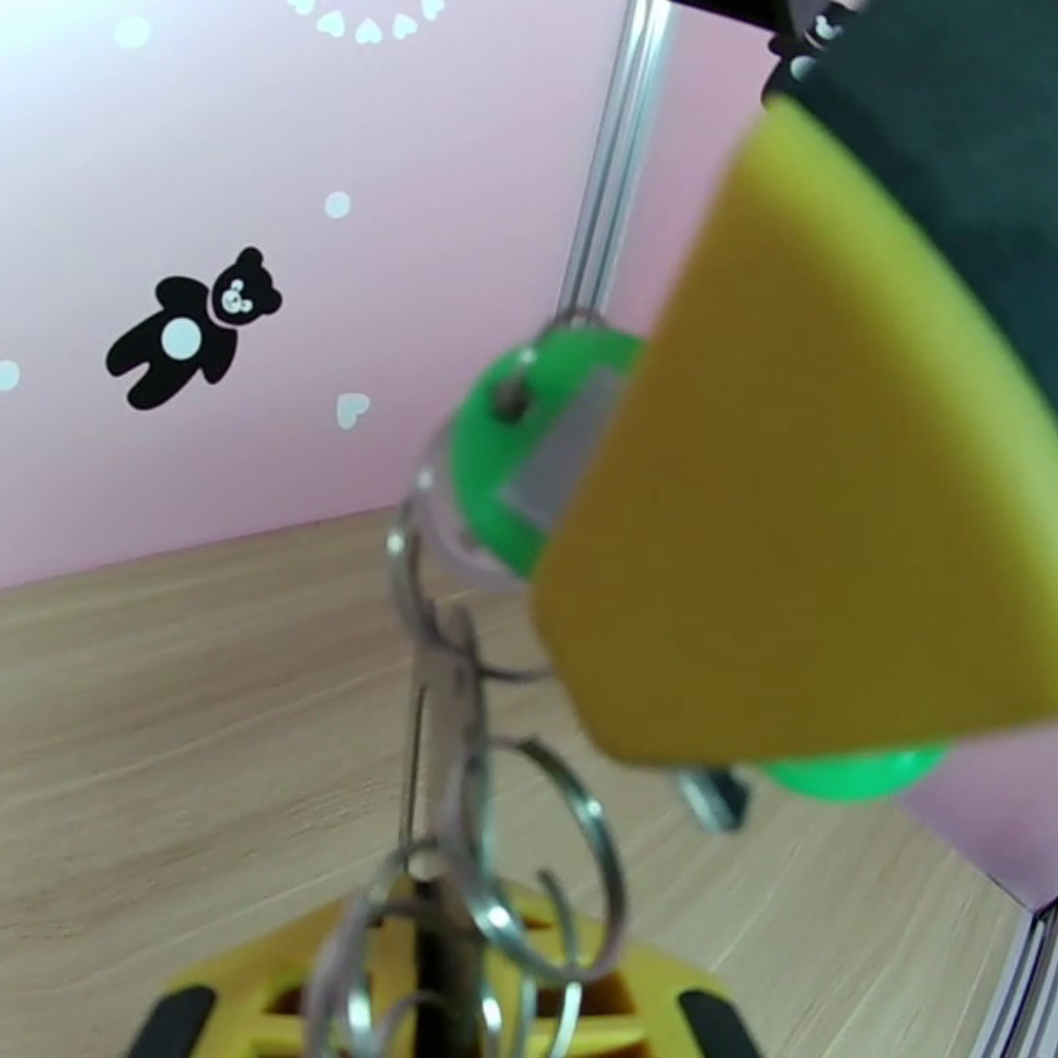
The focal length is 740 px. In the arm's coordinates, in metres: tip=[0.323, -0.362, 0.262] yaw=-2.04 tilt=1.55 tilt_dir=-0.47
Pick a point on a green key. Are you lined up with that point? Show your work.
Green key: pixel (503, 460)
Spot straight below the gripper: (460, 905)
Gap right in the picture ≈ -0.010 m (measured in the arm's xy plane; from this camera angle, the point appears right of the landing spot)
Gap up in the picture ≈ -0.001 m
Picture right, in the arm's axes = (cos(yaw), sin(yaw)) = (cos(-2.04), sin(-2.04)) = (-0.452, -0.892)
Picture up, in the arm's axes = (-sin(yaw), cos(yaw)) = (0.892, -0.452)
Move = gap right × picture right + gap up × picture up = -0.010 × (-0.452, -0.892) + (-0.001) × (0.892, -0.452) = (0.004, 0.009) m
New position = tip + move = (0.323, -0.362) + (0.004, 0.009) = (0.327, -0.353) m
Length of the move = √(0.004² + 0.009²) = 0.010 m
Lined up (within 0.02 m)? 0.010 < 0.02, so yes
